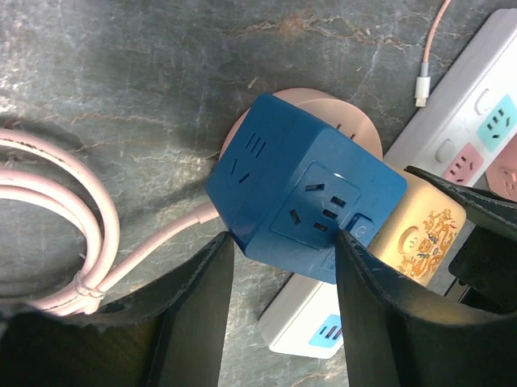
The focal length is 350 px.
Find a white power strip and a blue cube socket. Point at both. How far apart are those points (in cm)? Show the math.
White power strip: at (498, 82), depth ≈ 23.7 cm
Blue cube socket: at (299, 185), depth ≈ 12.9 cm
Offset in the image plane ≈ 15.9 cm
Depth offset = 23.7 − 12.9 = 10.8 cm
Straight-line distance = √(offset in the image plane² + depth offset²) = √(15.9² + 10.8²) = 19.2 cm
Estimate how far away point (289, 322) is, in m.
0.269
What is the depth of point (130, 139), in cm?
17.9
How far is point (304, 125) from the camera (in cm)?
12.8
